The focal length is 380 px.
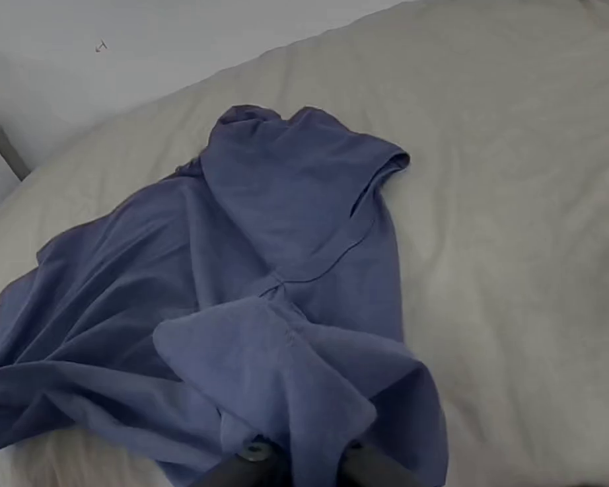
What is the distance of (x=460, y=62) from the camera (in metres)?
0.50

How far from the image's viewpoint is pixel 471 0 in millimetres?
799

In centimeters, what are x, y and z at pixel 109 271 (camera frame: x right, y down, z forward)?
(-21.6, 3.0, 38.1)

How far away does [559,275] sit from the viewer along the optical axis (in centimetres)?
21.1

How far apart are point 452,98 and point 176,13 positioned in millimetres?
1037

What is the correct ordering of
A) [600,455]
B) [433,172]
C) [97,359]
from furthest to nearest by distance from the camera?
[433,172] > [97,359] > [600,455]

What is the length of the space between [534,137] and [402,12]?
0.77m

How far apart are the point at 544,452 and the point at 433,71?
0.51m

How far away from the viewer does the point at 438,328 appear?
0.723 feet

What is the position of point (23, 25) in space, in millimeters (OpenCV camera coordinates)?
(-1039, -827, 990)

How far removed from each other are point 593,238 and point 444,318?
0.13m

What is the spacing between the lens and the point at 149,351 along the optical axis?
0.28 meters

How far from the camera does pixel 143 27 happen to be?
1.06 m

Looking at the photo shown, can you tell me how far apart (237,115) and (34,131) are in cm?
131.7

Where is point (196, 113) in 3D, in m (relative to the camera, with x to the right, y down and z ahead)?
(-0.227, -0.277, 0.747)

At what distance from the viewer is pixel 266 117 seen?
1.645ft

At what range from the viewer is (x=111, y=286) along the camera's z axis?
1.154ft

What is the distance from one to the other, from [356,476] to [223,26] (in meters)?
1.29

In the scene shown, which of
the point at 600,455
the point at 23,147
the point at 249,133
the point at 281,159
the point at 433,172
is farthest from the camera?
the point at 23,147

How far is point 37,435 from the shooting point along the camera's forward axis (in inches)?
9.76

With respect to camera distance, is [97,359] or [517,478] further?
[97,359]

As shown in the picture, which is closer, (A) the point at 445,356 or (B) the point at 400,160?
(A) the point at 445,356
